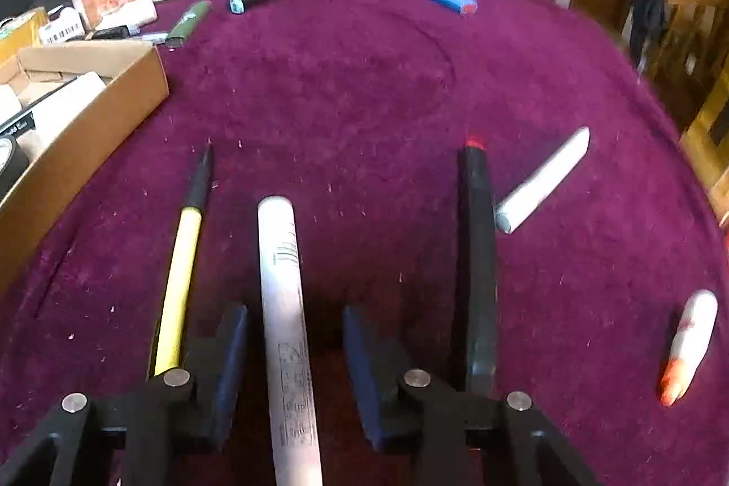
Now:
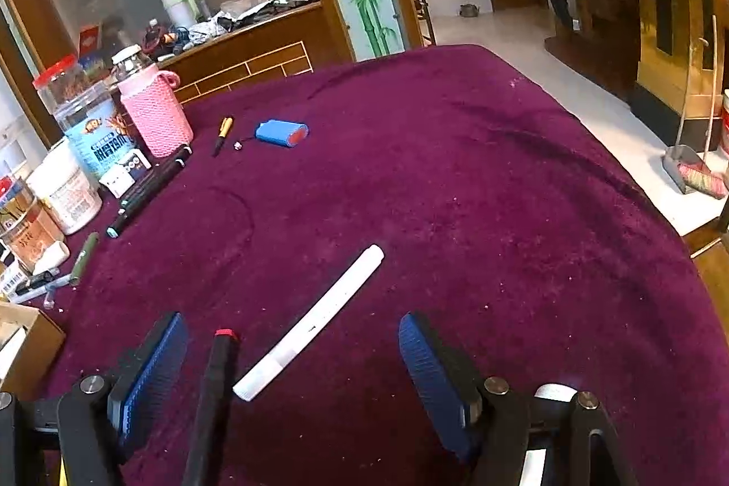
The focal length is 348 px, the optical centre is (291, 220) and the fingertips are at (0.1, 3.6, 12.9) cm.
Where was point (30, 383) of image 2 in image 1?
[101, 144]
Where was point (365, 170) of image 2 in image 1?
[543, 68]
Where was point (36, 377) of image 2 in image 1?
[112, 139]
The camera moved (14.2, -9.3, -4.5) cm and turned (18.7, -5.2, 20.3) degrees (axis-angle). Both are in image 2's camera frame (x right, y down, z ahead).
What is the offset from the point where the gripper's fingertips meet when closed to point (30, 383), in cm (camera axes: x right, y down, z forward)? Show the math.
Match in image 1: (101, 144)
Lens distortion: too large to triangulate
Estimated depth ≈ 21.4 cm
Right of the camera ≈ -22.8 cm
Down from the camera ≈ 14.3 cm
Offset = (right, down, depth) − fingertips = (-22.8, 14.3, 21.4) − (0.1, 3.6, 12.9) = (-22.9, 10.7, 8.5) cm
Would closing now pinch that exact spot? no
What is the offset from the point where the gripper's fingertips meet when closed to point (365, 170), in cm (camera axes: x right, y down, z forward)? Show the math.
Match in image 1: (543, 68)
Lens distortion: too large to triangulate
Estimated depth ≈ 31.0 cm
Right of the camera = (x − centre x) × depth / focal length = (365 − 291) × 31.0 / 348 = 6.6 cm
Down from the camera = (y − centre y) × depth / focal length = (170 − 220) × 31.0 / 348 = -4.5 cm
Offset = (right, down, depth) − fingertips = (6.6, -4.5, 31.0) − (0.1, 3.6, 12.9) = (6.5, -8.1, 18.1) cm
Would closing now pinch that exact spot? no
